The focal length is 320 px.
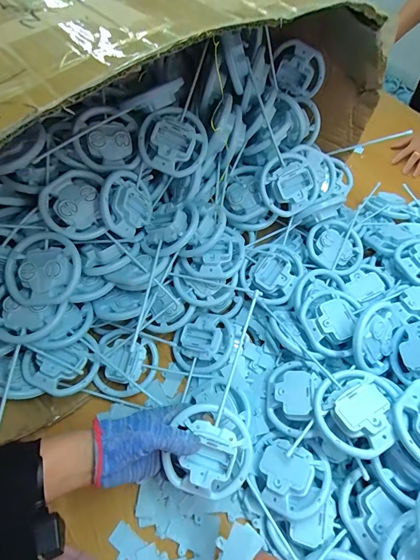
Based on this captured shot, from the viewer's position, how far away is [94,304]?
19.68 inches

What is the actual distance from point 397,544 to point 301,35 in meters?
0.773

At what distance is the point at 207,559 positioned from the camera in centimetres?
40.5

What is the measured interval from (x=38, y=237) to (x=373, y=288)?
0.543m

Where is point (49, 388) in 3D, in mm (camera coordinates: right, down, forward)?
(-227, 153, 456)

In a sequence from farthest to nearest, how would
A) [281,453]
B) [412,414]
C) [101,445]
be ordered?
[281,453]
[412,414]
[101,445]

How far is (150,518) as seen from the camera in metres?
0.426

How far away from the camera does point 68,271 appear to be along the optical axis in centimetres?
43.8

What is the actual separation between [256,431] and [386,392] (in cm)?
18.3

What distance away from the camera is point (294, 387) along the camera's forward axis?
1.474 ft

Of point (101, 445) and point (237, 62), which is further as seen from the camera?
point (237, 62)

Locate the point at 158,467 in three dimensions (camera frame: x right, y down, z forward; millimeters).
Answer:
(-61, 222, 383)

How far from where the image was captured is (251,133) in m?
0.566

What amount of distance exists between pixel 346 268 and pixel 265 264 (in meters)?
0.160

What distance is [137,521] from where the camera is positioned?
1.392ft

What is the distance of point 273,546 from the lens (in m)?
0.401

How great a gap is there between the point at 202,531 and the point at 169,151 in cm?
53.1

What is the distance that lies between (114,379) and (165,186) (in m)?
0.330

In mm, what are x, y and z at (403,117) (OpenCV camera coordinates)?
(566, -477, 944)

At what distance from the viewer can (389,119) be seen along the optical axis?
95.2 cm

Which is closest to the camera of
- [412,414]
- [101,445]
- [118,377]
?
[101,445]

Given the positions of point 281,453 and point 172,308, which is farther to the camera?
point 172,308

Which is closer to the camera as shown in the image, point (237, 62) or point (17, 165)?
point (17, 165)
